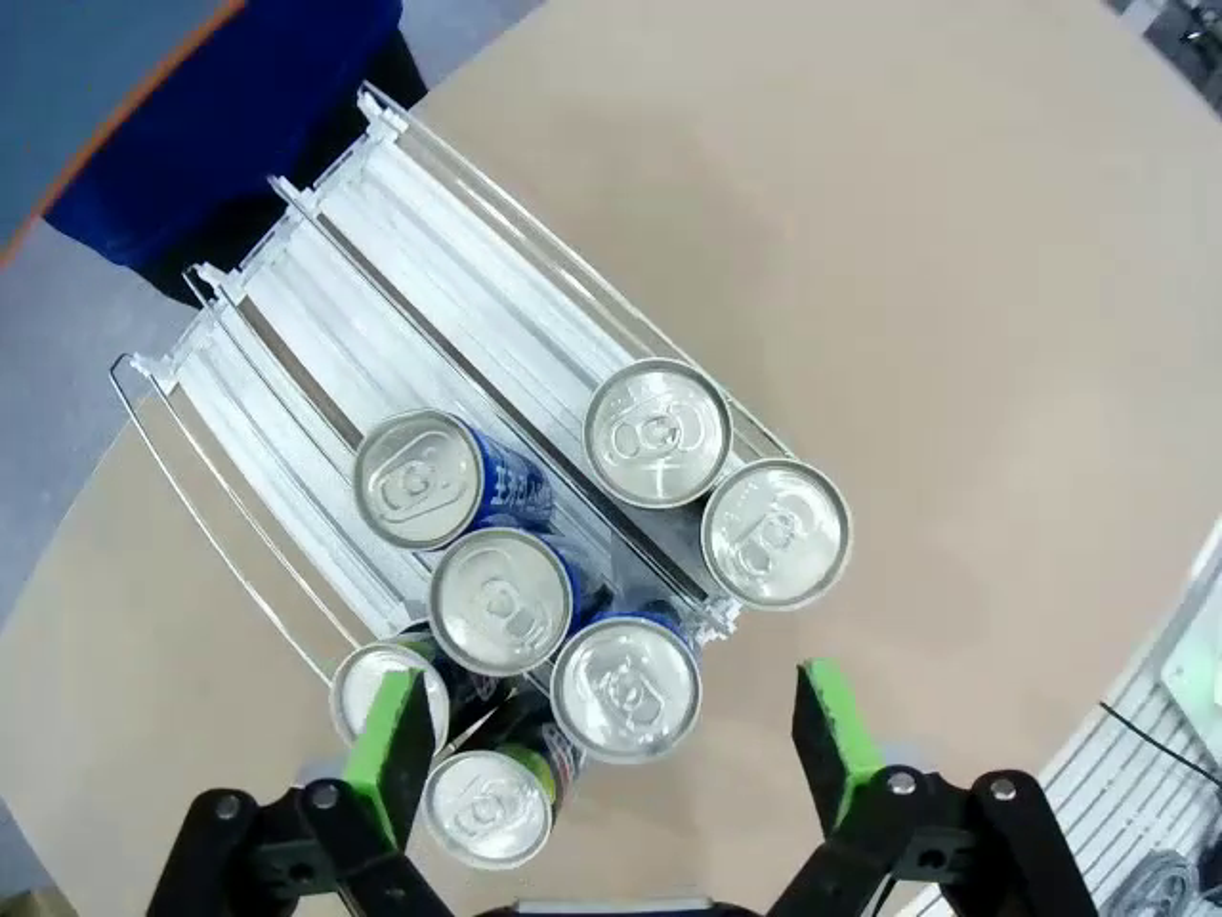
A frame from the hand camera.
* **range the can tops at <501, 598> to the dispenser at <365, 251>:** 26.8cm
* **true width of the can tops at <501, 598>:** 5.2cm
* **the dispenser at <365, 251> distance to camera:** 39.6cm
